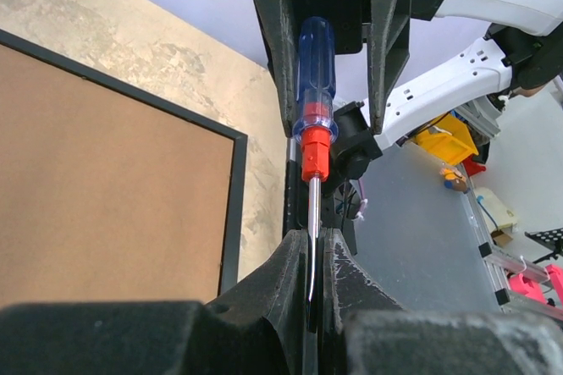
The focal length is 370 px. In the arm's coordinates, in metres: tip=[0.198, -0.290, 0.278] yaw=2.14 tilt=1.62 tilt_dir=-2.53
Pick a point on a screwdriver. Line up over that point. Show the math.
Screwdriver: pixel (313, 129)
Going straight down, the gripper lands: below the picture
Gap right in the picture ≈ -0.016 m
Gap up in the picture ≈ 0.040 m
Picture right, in the arm's axes = (cos(yaw), sin(yaw)) = (cos(2.14), sin(2.14)) = (-0.539, 0.842)
Picture up, in the arm's axes = (-sin(yaw), cos(yaw)) = (-0.842, -0.539)
Move = gap right * picture right + gap up * picture up = -0.016 * (-0.539, 0.842) + 0.040 * (-0.842, -0.539) = (-0.025, -0.035) m
Goal = tip + move = (0.198, -0.290) + (-0.025, -0.035) = (0.173, -0.325) m
Length of the move = sqrt((-0.025)^2 + (-0.035)^2) = 0.043 m
Lined up already (within 0.02 m)? 0.043 >= 0.02, so no
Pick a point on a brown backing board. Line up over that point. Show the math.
Brown backing board: pixel (102, 175)
Going straight down, the gripper lands: below the picture
Gap right in the picture ≈ -0.109 m
Gap up in the picture ≈ 0.180 m
Picture right, in the arm's axes = (cos(yaw), sin(yaw)) = (cos(2.14), sin(2.14)) = (-0.539, 0.842)
Picture up, in the arm's axes = (-sin(yaw), cos(yaw)) = (-0.842, -0.539)
Move = gap right * picture right + gap up * picture up = -0.109 * (-0.539, 0.842) + 0.180 * (-0.842, -0.539) = (-0.093, -0.189) m
Goal = tip + move = (0.198, -0.290) + (-0.093, -0.189) = (0.105, -0.479) m
Length of the move = sqrt((-0.093)^2 + (-0.189)^2) = 0.211 m
Lined up already (within 0.02 m)? 0.211 >= 0.02, so no
